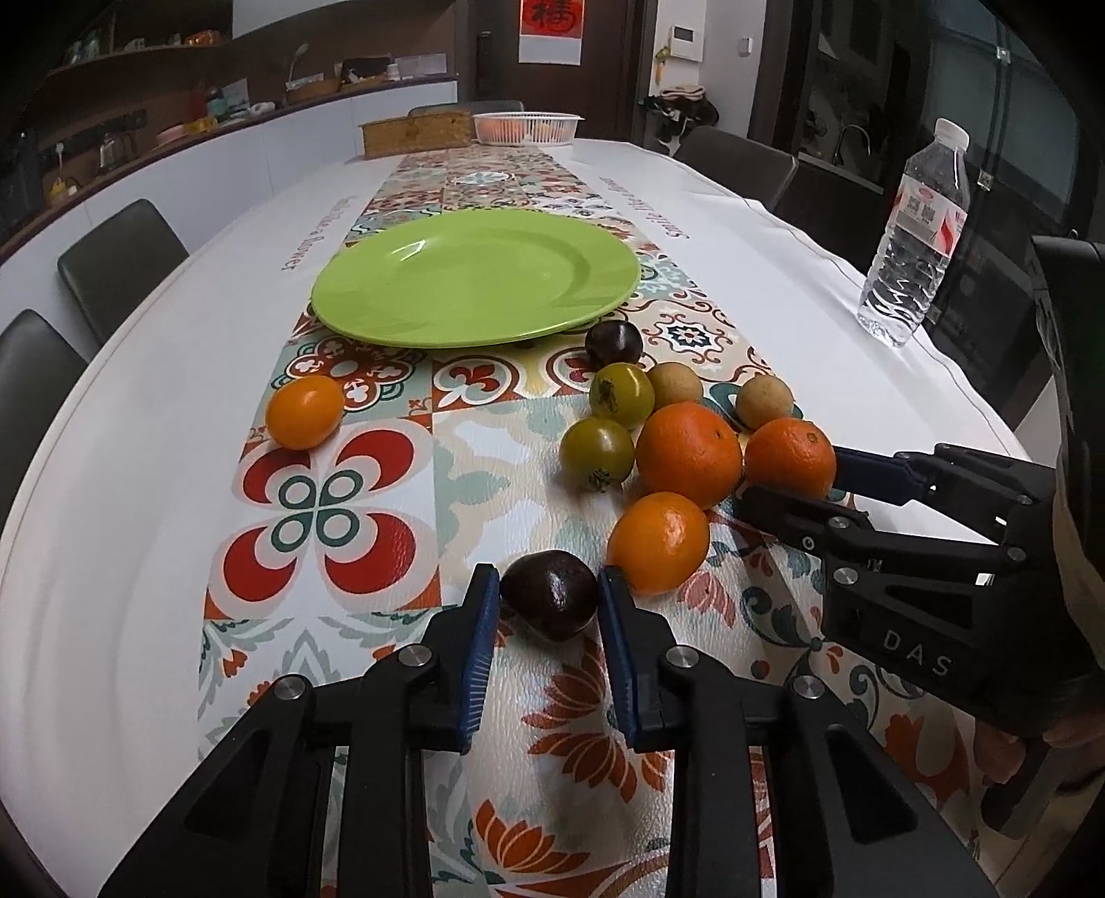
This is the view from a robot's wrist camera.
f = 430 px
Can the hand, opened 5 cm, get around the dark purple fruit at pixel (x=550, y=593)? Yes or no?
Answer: yes
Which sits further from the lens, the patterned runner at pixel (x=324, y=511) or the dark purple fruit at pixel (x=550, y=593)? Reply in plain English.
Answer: It would be the patterned runner.
